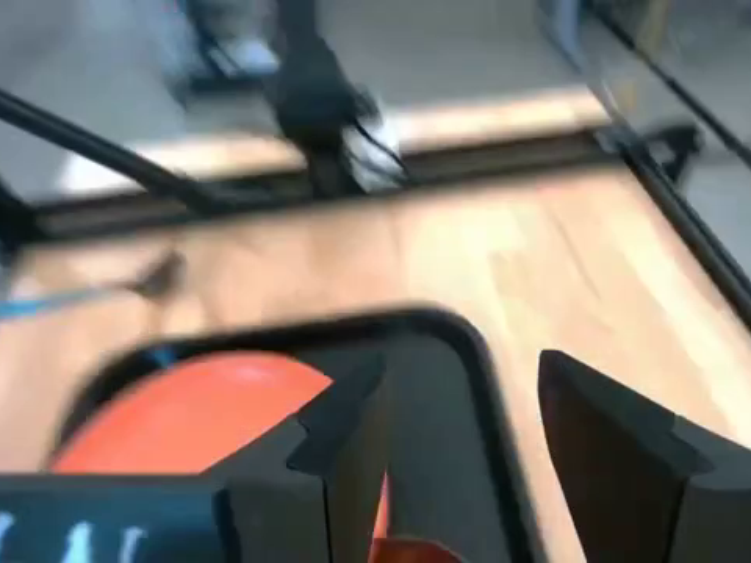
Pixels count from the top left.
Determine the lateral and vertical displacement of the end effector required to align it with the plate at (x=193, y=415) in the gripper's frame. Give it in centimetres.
18.7 centimetres left, 18.5 centimetres down.

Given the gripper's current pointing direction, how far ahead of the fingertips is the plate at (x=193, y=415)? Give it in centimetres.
24.4 centimetres.

